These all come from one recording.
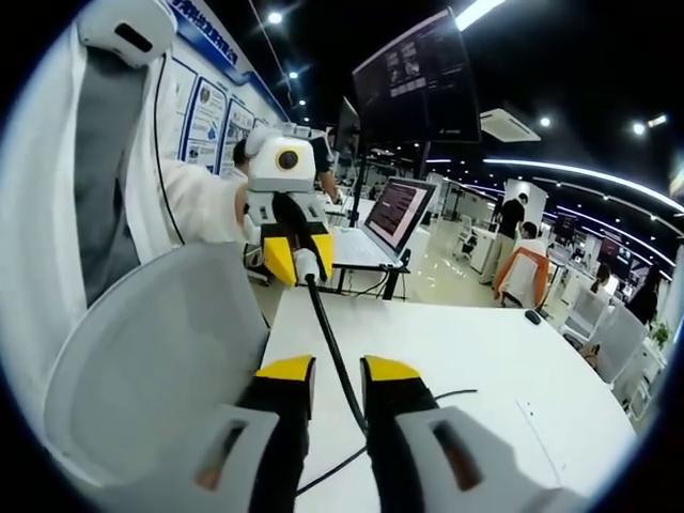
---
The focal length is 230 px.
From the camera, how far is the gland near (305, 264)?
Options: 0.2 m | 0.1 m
0.2 m
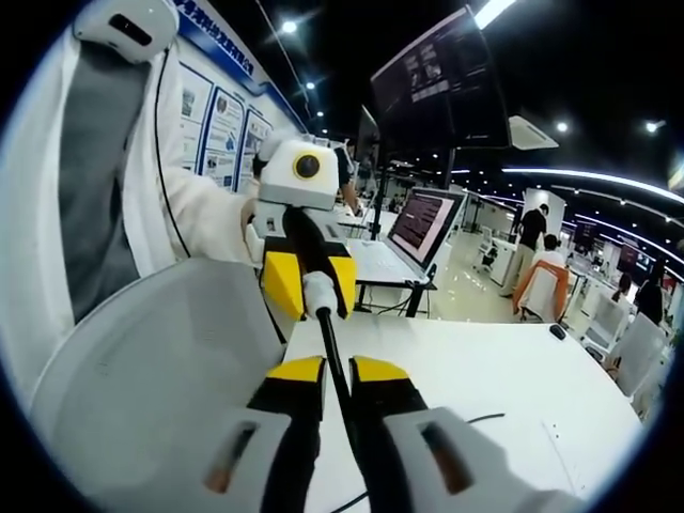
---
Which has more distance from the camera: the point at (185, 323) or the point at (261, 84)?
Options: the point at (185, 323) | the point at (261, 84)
the point at (261, 84)
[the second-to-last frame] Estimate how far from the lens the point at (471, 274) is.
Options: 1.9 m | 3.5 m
3.5 m
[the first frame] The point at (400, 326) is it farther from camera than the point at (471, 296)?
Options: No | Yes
No
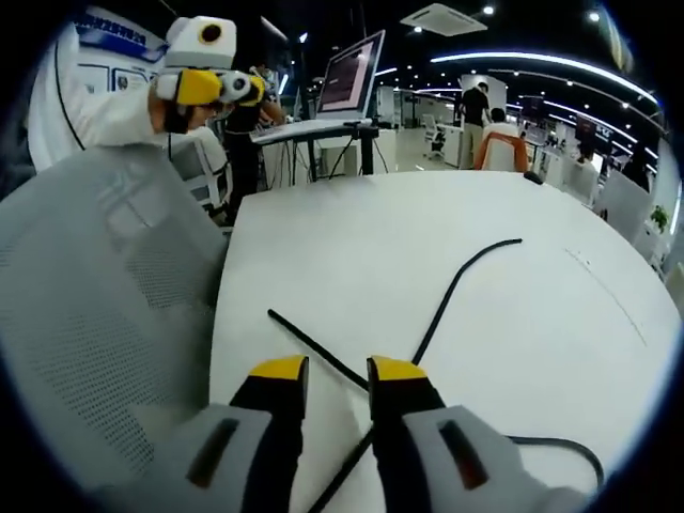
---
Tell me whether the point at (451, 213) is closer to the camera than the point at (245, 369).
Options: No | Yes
No
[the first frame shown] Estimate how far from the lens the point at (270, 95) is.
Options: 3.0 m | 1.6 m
3.0 m
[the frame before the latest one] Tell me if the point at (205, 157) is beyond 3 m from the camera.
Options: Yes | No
No
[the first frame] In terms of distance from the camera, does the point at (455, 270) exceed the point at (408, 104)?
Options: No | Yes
Yes
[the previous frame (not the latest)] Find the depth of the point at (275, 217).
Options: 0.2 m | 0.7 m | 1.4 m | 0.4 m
0.2 m
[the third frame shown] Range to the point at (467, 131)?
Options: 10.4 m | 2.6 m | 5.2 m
2.6 m
